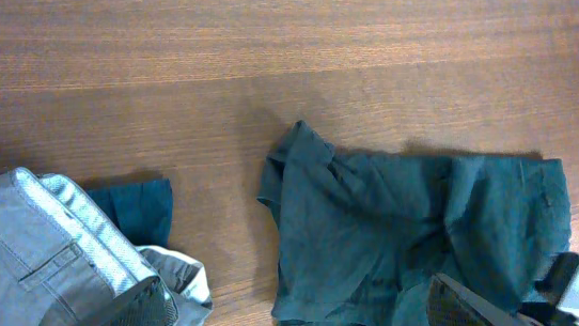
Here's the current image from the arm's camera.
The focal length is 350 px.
1. What's the camera's distance to the dark cloth at (135, 203)?
(a) 4.8 inches
(b) 14.2 inches
(c) 6.9 inches
(d) 9.9 inches
(b)
2. Relative to my gripper, is the dark cloth at (135, 203) on the left or the right?
(a) left
(b) right
(a)
3. how far is the dark green-black garment at (389, 219) off the gripper centerline, left or right?
(a) 4.5 inches right
(b) 4.5 inches left
(a)
4. How far are you from the grey garment at (181, 269)? Measure from the fingertips.
(a) 55.8 inches
(b) 120.9 inches
(c) 11.9 inches
(d) 25.8 inches
(c)
5. Estimate how far from the lens the dark green-black garment at (389, 219) is.
(a) 30.6 inches
(b) 17.2 inches
(b)
